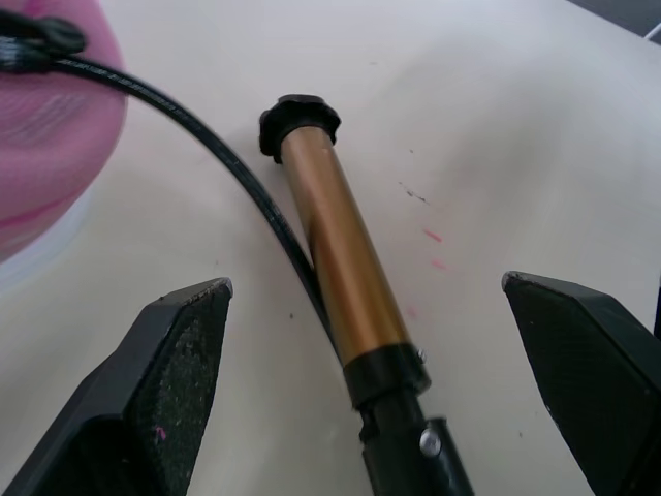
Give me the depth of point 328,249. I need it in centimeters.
About 17.1 centimeters.
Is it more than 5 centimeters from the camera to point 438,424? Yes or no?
yes
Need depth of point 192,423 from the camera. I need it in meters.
Roughly 0.073 meters from the viewpoint.
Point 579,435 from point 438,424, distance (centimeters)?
~5.8 centimeters
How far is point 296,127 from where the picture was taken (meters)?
0.218 meters, roughly.
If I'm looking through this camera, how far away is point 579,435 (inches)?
It's roughly 2.9 inches from the lens.
